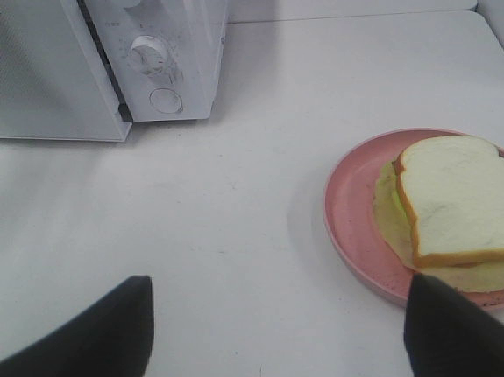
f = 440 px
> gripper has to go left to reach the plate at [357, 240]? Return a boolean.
False
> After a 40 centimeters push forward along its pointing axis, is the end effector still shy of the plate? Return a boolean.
False
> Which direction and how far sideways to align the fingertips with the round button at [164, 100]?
12.3 centimeters to the left.
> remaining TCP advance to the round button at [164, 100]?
Around 40.4 centimeters.
